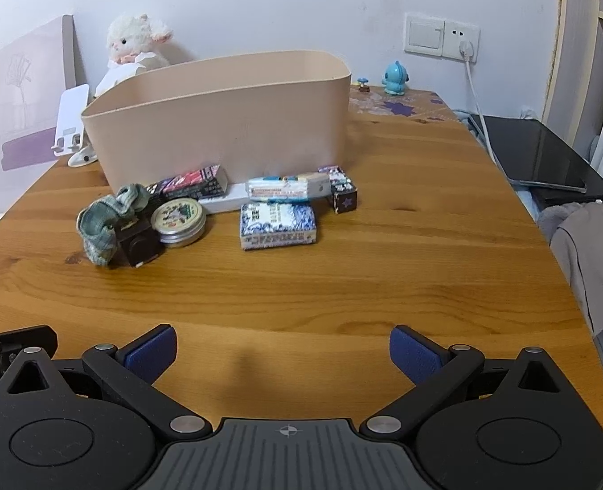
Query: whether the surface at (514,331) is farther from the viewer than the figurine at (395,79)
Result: no
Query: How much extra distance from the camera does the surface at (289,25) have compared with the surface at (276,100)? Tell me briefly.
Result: That's about 0.305 meters.
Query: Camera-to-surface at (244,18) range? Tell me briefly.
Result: Roughly 0.573 meters from the viewpoint.
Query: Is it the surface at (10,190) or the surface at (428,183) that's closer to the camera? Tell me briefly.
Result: The surface at (428,183) is the nearer one.
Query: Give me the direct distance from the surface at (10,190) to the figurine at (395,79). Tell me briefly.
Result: That's roughly 1.135 meters.
